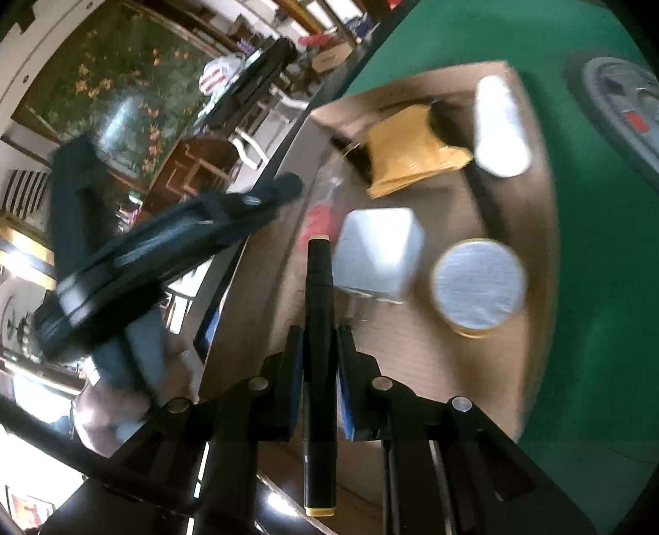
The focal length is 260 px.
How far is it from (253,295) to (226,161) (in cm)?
251.0

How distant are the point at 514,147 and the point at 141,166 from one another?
9.141 ft

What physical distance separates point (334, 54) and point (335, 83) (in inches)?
81.51

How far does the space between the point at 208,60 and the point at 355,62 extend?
9.212 feet

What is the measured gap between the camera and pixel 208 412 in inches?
2.48

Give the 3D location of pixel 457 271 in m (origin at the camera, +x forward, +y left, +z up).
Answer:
(0.090, -0.048, -0.001)

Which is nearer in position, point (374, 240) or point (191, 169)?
point (374, 240)

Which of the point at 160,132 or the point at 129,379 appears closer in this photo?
the point at 129,379

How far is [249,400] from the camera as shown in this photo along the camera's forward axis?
6.6cm

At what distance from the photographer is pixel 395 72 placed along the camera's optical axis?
222mm

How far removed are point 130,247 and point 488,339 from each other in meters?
0.148

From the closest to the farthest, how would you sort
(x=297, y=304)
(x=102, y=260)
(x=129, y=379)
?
1. (x=102, y=260)
2. (x=129, y=379)
3. (x=297, y=304)

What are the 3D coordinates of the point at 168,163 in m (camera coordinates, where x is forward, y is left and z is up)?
(1.973, 1.496, 0.986)

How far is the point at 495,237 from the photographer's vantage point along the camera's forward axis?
0.113 m

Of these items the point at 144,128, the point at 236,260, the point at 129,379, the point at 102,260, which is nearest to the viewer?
the point at 102,260

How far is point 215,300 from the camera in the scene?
26.3cm

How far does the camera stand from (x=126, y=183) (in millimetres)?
1859

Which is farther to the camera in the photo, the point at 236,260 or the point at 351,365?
the point at 236,260

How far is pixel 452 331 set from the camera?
112 mm

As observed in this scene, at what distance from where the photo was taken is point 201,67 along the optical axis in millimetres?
1879

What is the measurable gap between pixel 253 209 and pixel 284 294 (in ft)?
0.291

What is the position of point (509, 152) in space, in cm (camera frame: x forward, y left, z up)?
(9.3, -8.6, 5.4)

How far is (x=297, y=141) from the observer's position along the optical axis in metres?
0.218
